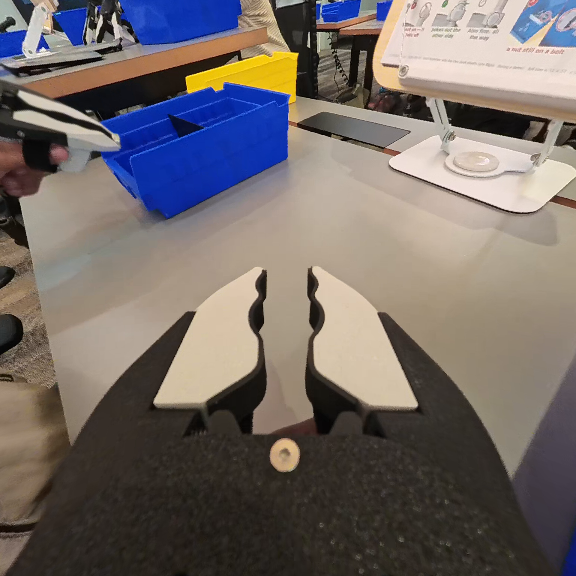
Prompt: distance camera the black inset plate at (352, 127)
Measure in cm. No need to be exact.
Response: 55

Prompt: Please tell me the depth of the white stand at (486, 177) as seen from the camera. Measure in cm. No need to be exact.
Response: 37

Prompt: depth check: the blue bin at (202, 156) beyond the grey table at (374, 265)? (yes/no)
Response: yes

Prompt: What's the camera's distance to the tilted instruction board at (486, 40)? Measure in cm. No need to be exact.
Response: 26

Prompt: I want to know how far the point at (458, 413) is from the camera. Measure in cm. No need to be exact.
Response: 6

Prompt: How far does the camera sit from the point at (95, 263)? Measure in cm. No need to be exact.
Response: 34

Prompt: Check whether the point at (4, 329) lies at a greater depth than the point at (219, 366). (yes/no)
Response: yes

